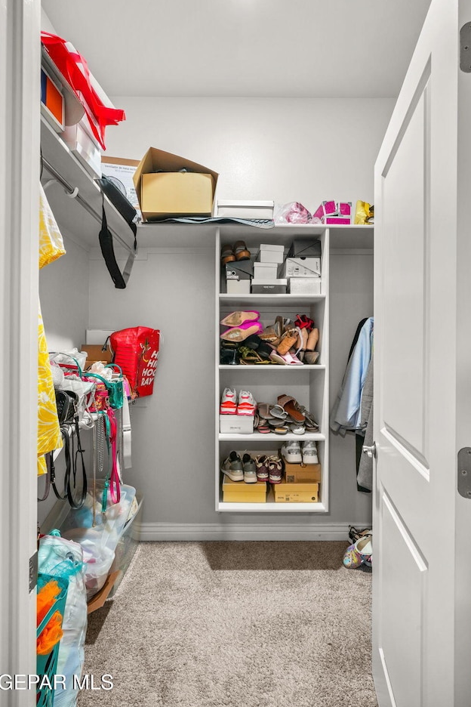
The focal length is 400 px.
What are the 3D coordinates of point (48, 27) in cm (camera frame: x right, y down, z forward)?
(-91, -159, 192)

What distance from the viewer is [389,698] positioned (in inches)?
46.7

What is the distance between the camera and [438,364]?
2.56 feet

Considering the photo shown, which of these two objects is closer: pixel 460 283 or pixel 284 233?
pixel 460 283

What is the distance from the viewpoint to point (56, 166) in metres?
1.40

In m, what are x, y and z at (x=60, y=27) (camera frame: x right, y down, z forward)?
(-0.87, -1.62, 1.96)

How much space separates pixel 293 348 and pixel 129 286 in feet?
3.62

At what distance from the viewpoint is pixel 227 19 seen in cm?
191

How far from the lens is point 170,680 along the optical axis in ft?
4.73

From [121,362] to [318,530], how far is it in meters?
1.61

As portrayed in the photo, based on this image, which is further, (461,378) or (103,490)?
(103,490)

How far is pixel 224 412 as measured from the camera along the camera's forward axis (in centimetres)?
223

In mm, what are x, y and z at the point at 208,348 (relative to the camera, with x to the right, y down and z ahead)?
(-172, -32, 2545)

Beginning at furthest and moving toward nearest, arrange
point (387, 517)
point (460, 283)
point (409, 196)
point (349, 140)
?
point (349, 140)
point (387, 517)
point (409, 196)
point (460, 283)

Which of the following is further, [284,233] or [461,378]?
[284,233]

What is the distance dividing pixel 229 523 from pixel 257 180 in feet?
7.20

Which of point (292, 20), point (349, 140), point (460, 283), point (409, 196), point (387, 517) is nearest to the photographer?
point (460, 283)

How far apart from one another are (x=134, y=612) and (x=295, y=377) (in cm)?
152

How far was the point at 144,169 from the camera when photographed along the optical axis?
2.02 m

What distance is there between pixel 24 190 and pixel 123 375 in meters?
1.57

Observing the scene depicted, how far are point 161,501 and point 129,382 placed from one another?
0.86 metres

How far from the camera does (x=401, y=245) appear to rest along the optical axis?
1078mm

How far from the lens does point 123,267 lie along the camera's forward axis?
8.29 feet
